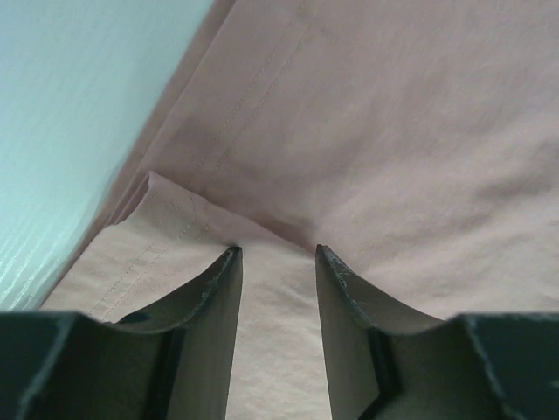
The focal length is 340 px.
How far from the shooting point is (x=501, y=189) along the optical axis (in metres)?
0.16

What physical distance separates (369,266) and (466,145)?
0.234ft

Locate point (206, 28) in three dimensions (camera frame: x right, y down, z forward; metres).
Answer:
(-0.027, -0.066, 0.123)

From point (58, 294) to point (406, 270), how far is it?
168mm

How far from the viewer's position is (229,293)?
0.11 metres

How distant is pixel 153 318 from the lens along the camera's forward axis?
0.07 m

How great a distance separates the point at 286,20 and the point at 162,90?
0.05 metres

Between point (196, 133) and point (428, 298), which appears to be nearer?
point (196, 133)

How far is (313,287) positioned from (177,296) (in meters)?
0.09

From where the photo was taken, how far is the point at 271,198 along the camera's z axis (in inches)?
5.94

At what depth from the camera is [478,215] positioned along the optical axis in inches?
6.51

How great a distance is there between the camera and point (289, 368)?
19.2 cm

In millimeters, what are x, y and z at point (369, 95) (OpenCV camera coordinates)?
(36, -47, 138)

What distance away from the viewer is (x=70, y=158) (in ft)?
0.45

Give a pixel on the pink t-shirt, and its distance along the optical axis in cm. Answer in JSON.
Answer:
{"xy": [393, 131], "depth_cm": 14.4}

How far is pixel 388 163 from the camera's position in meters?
0.15

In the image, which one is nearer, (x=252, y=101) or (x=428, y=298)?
(x=252, y=101)

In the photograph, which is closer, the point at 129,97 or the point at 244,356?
the point at 129,97
